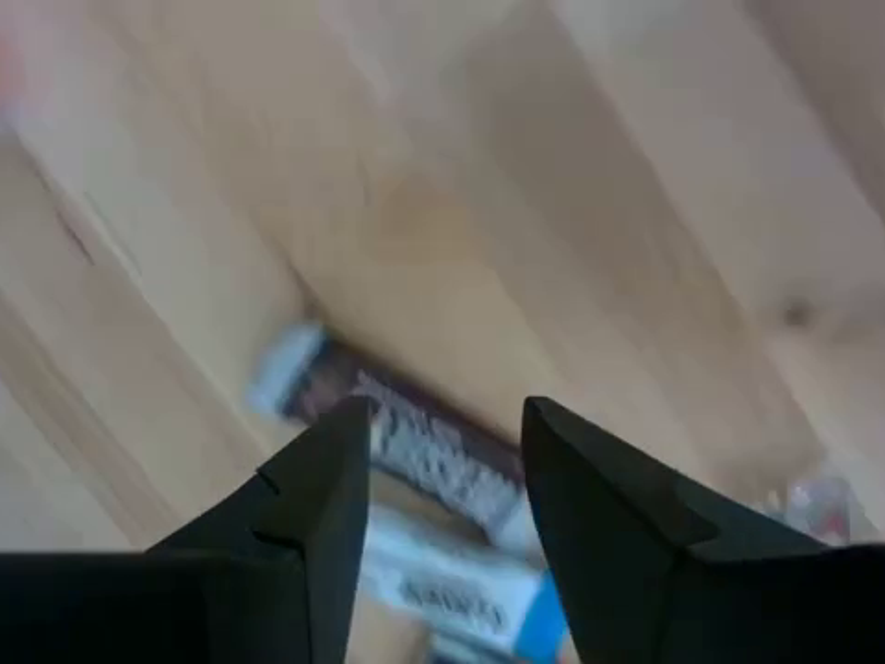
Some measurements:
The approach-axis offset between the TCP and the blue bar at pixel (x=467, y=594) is 4 centimetres.
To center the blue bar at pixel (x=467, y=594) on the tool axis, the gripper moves 1 centimetre to the right and 7 centimetres down.
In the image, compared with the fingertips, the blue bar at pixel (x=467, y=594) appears lower.
